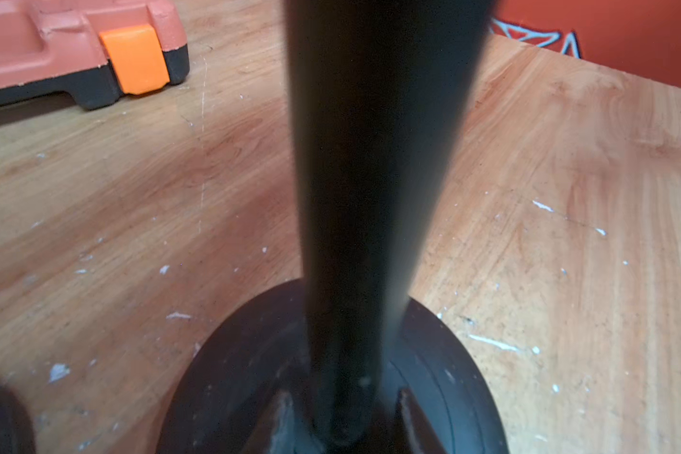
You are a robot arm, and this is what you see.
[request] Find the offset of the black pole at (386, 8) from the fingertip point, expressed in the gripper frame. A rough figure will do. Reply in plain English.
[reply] 0 cm right, 9 cm up and 3 cm back in the gripper frame.
